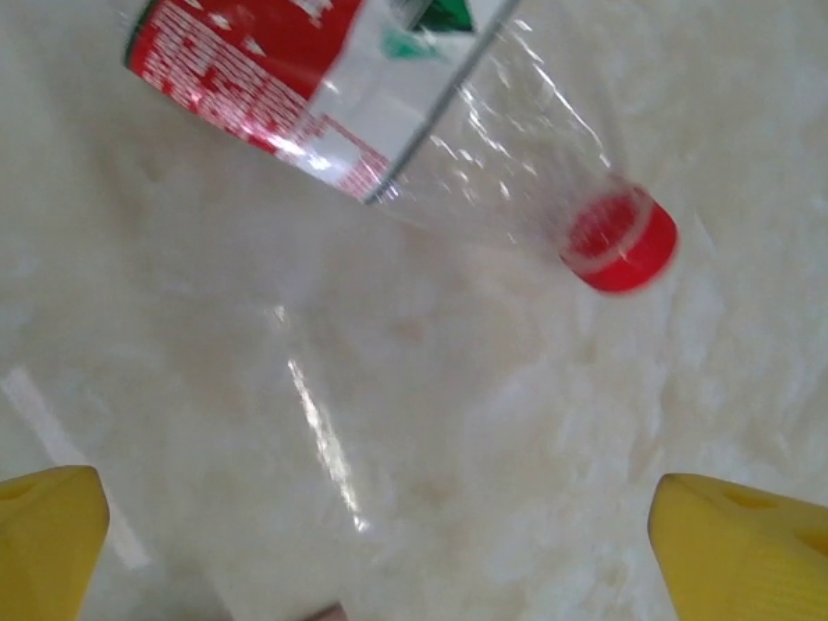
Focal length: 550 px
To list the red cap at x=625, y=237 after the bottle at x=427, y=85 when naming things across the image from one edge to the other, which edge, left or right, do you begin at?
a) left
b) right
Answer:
a) left
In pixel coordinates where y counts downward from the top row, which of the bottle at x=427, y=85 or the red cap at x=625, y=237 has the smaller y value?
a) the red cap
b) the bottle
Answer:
b) the bottle
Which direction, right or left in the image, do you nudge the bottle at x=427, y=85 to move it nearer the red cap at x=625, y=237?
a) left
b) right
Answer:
b) right
